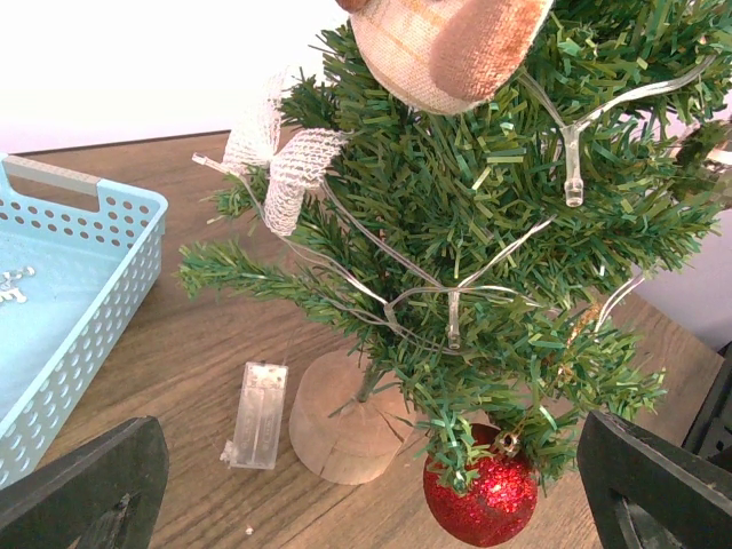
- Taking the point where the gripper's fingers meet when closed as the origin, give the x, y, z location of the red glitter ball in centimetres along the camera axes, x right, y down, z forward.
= (4.5, 5.9, 8.0)
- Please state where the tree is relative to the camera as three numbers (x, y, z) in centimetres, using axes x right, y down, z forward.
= (2.8, -3.2, 16.2)
